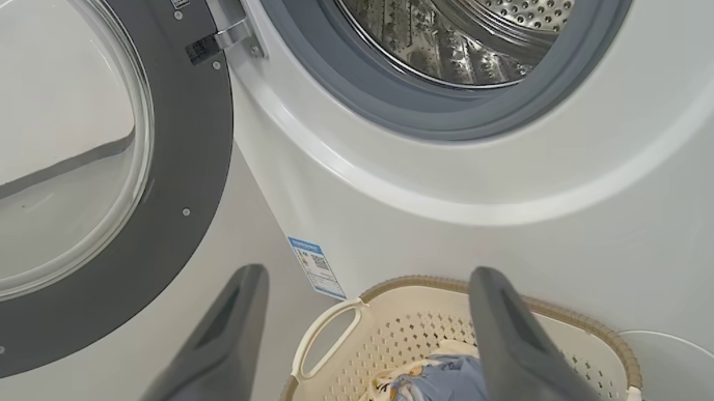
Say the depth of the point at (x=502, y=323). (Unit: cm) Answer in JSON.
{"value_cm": 8.7}

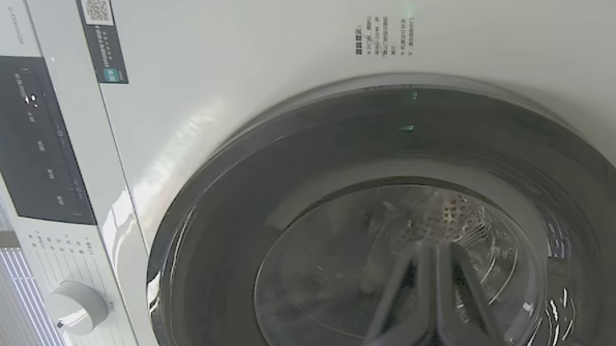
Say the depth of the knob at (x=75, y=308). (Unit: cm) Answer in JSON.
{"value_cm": 54.9}

